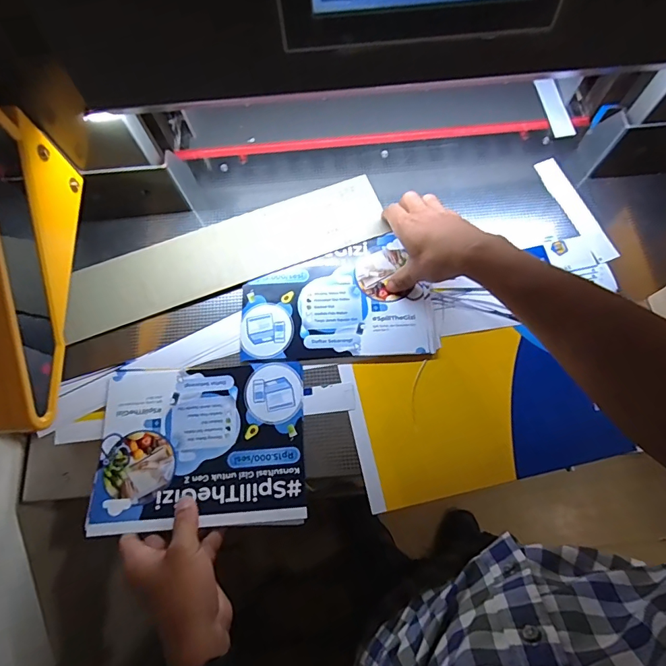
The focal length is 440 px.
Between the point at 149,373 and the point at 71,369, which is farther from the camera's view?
the point at 71,369

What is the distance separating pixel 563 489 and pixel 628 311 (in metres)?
1.27

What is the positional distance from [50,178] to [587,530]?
1594 millimetres

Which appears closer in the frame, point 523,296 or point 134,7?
point 523,296

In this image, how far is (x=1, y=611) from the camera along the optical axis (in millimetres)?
431

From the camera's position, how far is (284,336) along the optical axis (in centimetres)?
49.5

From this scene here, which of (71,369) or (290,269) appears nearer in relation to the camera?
(290,269)

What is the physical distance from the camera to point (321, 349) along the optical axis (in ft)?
1.61

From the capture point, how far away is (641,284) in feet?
1.97

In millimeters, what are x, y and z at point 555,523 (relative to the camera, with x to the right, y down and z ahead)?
(679, 580, 1342)

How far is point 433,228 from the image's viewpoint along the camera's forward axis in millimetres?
416

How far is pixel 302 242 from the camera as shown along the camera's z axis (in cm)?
53.5

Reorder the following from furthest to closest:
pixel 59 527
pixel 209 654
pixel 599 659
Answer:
pixel 59 527 → pixel 209 654 → pixel 599 659

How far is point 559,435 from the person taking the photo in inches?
17.25

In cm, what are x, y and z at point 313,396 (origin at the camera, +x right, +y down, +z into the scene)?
(-2.2, 6.8, 47.9)

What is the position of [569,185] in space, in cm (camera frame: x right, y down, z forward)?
(29.8, -18.7, 54.6)

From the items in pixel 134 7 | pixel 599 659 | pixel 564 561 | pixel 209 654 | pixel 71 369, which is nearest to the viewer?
pixel 599 659

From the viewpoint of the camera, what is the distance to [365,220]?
0.54 metres

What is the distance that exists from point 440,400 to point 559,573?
18.2cm

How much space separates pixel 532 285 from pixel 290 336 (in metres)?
0.26

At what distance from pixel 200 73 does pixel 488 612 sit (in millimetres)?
585

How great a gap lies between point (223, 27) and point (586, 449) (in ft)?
1.88

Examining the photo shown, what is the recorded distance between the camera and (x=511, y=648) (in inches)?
11.05
